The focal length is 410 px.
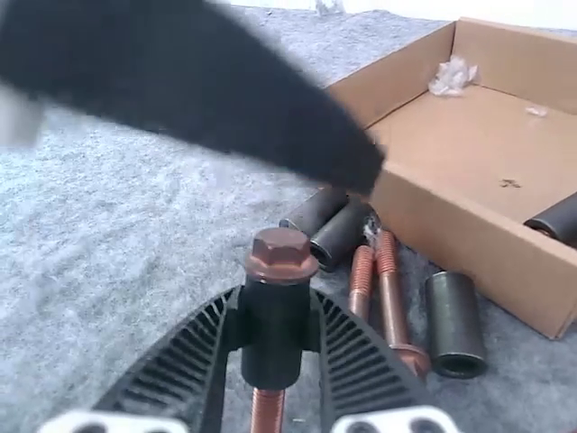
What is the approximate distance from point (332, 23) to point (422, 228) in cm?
35.0

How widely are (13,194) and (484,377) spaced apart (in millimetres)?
299

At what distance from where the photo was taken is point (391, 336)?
0.15m

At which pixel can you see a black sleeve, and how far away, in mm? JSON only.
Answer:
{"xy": [270, 337], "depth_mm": 108}

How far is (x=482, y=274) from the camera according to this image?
154 mm

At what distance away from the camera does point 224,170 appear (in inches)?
10.18

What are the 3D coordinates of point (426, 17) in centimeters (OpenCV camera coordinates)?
(13.1, -20.2, 41.3)

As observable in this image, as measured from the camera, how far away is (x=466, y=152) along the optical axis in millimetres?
232

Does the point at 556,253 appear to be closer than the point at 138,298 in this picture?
Yes

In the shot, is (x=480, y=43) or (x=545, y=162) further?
(x=480, y=43)

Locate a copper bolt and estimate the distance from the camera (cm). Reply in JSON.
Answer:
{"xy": [280, 255], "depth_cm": 10.4}

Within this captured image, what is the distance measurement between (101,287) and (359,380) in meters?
0.16

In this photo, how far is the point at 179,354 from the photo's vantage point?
0.298 feet

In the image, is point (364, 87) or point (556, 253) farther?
point (364, 87)

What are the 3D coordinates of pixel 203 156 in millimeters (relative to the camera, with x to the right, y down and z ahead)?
(-64, -41, 275)

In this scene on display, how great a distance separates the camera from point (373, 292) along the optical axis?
17.1 centimetres

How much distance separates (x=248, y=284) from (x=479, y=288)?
101 mm

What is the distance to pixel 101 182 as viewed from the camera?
0.27 m

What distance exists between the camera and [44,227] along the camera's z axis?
24.1cm
